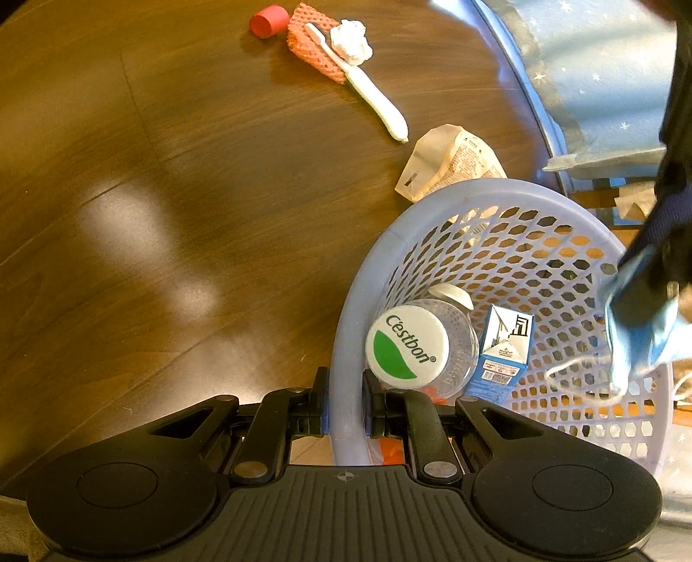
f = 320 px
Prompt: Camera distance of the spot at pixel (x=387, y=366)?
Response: Close to 9.7 centimeters.

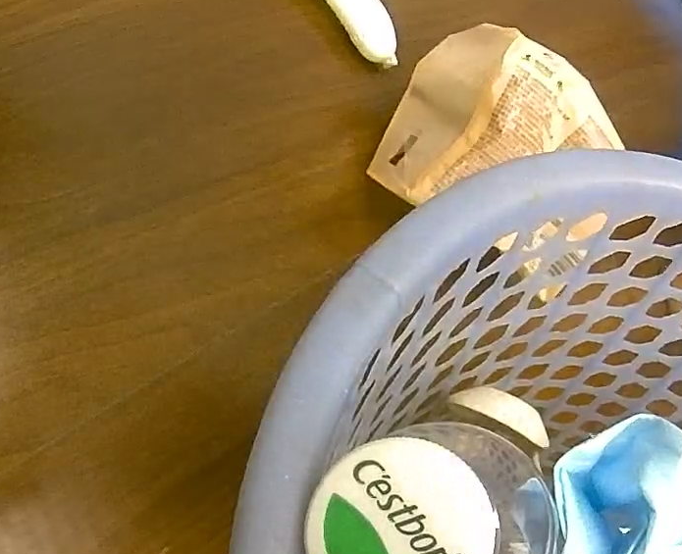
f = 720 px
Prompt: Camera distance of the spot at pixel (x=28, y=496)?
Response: Close to 22.3 centimeters.

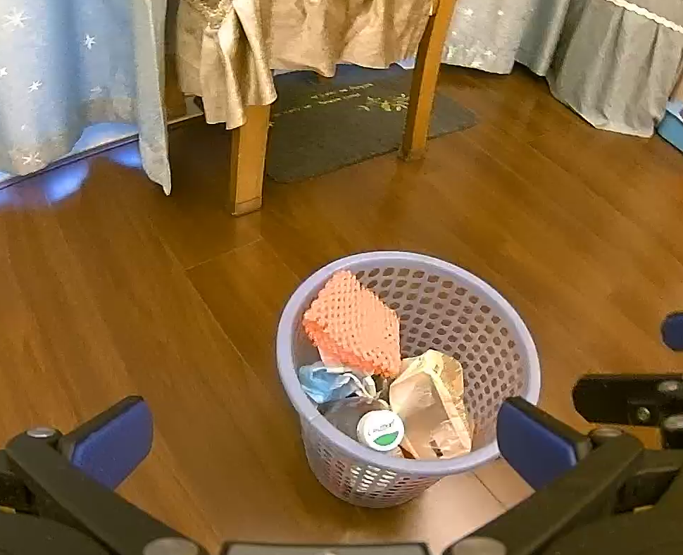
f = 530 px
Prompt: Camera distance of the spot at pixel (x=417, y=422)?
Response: Close to 47.6 centimeters.

